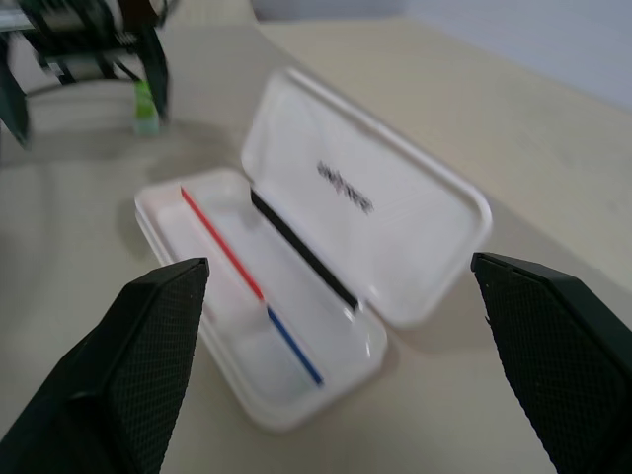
nearer item, the surface at (551, 224) vs the surface at (261, 355)	the surface at (261, 355)
the surface at (560, 359) vs the surface at (108, 227) farther	the surface at (108, 227)
estimated depth of the surface at (133, 257)	26.7 centimeters
point-to-point distance the surface at (108, 227)–the surface at (133, 257)	4.0 centimeters
